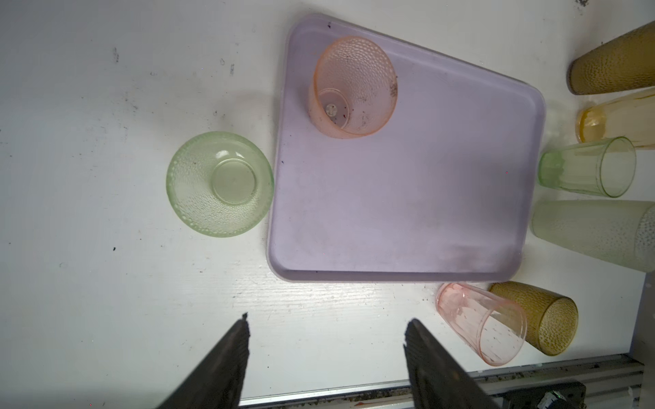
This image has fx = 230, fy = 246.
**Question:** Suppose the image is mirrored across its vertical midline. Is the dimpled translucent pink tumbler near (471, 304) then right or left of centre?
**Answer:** left

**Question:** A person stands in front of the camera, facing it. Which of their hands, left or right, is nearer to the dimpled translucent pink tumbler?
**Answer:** left

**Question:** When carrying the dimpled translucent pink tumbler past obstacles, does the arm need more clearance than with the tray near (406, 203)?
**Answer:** no

